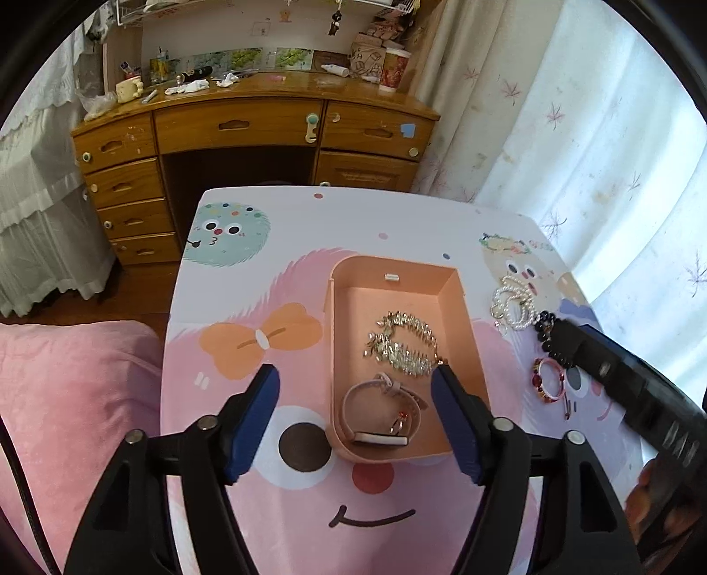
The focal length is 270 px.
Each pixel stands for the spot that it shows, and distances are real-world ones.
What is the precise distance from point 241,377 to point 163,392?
0.076m

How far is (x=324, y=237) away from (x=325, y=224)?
0.025 metres

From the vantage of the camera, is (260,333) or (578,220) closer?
(260,333)

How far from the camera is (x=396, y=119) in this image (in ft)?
2.152

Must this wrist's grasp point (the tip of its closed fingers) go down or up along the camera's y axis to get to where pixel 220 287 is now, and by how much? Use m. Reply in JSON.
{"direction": "up", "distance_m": 0.047}

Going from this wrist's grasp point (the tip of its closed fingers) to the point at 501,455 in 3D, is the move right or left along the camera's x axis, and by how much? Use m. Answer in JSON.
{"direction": "right", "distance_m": 0.043}

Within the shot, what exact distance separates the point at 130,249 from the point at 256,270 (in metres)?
0.950

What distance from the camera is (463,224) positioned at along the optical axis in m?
0.412

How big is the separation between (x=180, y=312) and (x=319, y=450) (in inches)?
7.14

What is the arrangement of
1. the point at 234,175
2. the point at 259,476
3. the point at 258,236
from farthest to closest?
the point at 234,175 → the point at 258,236 → the point at 259,476

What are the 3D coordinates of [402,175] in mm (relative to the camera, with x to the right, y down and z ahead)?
(166, -413, 827)

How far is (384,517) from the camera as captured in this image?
163 millimetres

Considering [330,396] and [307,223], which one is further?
[307,223]

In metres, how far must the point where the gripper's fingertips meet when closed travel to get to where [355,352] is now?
0.111

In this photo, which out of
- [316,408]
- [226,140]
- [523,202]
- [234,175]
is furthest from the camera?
[234,175]

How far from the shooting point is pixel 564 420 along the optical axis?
0.236 metres

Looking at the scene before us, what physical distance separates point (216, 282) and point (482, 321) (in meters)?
0.302

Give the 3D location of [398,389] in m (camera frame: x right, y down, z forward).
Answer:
(0.038, 0.073, 0.212)

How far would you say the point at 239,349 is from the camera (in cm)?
22.3

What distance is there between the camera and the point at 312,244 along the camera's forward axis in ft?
1.025

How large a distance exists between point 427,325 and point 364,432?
0.420 feet

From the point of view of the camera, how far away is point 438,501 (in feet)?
0.574

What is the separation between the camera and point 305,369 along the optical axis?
226mm

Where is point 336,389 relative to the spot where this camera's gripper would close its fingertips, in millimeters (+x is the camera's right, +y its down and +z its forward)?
(-12, 38, 84)

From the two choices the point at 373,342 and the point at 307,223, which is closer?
the point at 373,342

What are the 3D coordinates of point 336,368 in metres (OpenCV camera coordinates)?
(-0.013, 0.058, 0.226)

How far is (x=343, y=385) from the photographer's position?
0.219m
